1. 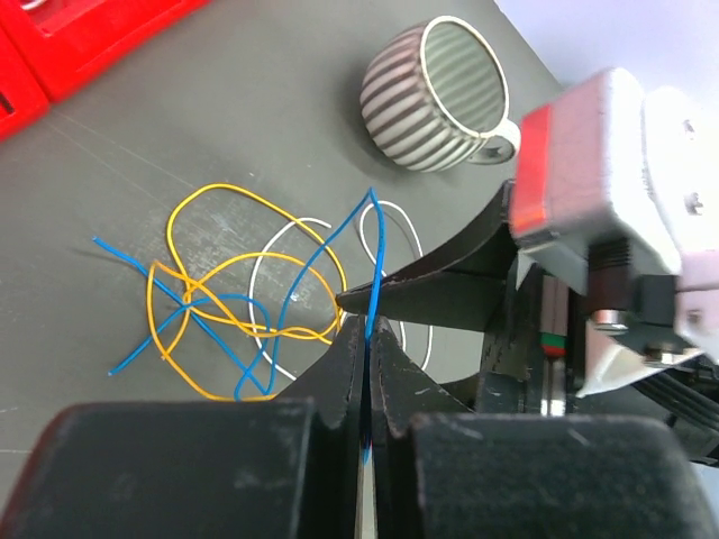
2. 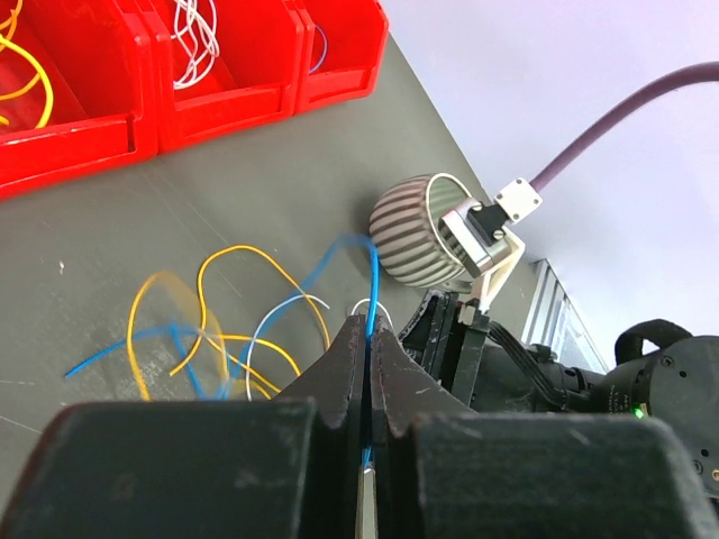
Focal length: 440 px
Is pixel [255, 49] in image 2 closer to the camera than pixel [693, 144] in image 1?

no

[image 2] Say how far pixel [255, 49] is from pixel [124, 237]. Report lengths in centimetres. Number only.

16.8

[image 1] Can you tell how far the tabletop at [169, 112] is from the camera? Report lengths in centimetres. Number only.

25.4

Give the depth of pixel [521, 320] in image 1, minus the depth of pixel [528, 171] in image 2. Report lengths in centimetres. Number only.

-46.3

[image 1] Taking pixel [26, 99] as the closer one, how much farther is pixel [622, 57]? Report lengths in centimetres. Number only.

34.6

